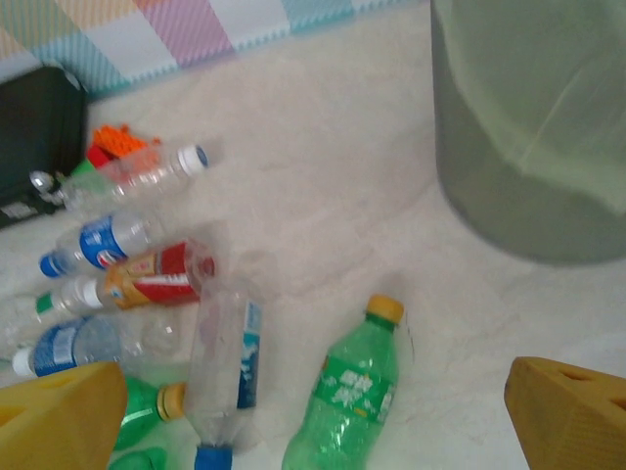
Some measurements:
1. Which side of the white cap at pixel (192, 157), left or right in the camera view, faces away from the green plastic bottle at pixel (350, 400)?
left
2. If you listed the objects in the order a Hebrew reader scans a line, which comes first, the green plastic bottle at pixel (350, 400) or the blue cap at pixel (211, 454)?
the green plastic bottle
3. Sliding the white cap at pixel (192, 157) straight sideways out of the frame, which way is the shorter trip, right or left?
left
